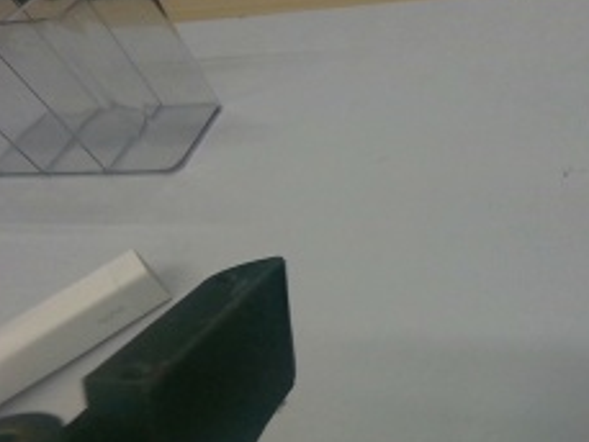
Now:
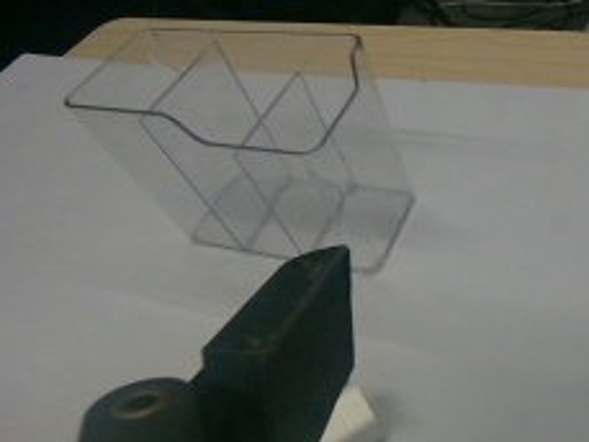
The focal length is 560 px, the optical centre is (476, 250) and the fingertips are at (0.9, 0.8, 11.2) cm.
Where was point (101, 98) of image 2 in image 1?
out of view
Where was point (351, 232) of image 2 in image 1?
[153, 143]
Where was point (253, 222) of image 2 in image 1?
[56, 149]
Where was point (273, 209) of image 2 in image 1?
[78, 137]
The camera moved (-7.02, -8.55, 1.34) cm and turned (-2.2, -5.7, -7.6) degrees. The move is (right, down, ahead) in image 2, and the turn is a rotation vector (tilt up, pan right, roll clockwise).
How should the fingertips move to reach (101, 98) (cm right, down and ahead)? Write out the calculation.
Same point in image 1: out of view, so can't triangulate
Depth by eye: about 26.6 cm
Right of the camera: about -18.0 cm
Down from the camera: about -7.3 cm
Offset = (right, down, depth) - fingertips = (-18.0, -7.3, 26.6) - (0.9, 0.8, 11.2) = (-18.9, -8.1, 15.4) cm
Between the fingers? no
